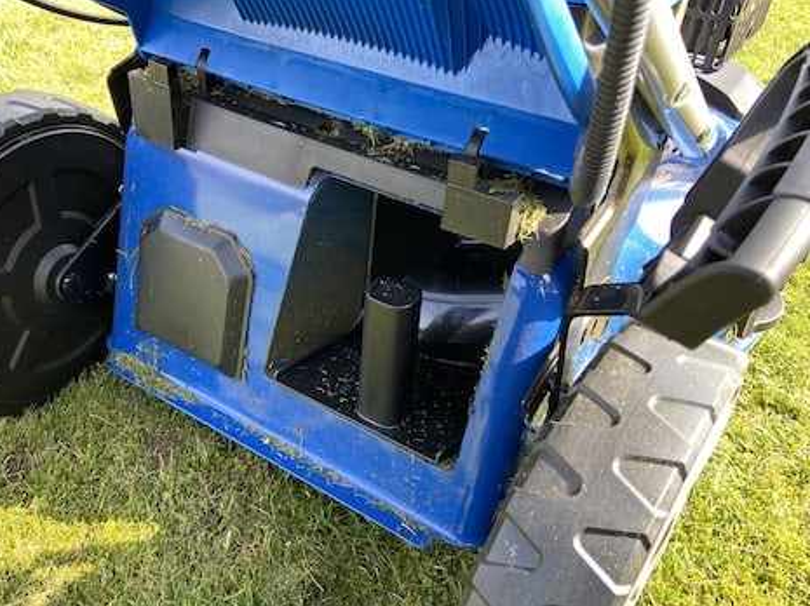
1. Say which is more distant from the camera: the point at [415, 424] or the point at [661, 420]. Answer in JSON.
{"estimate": "point at [415, 424]"}
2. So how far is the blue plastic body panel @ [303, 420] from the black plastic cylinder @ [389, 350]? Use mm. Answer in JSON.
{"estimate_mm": 116}
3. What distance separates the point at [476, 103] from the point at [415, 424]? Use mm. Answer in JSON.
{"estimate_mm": 279}
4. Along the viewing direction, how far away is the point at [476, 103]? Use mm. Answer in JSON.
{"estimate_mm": 1056}
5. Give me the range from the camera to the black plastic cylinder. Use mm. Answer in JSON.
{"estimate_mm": 1160}
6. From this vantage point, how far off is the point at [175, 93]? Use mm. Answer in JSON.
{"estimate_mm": 1213}
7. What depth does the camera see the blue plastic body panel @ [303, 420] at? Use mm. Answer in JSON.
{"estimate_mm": 1236}
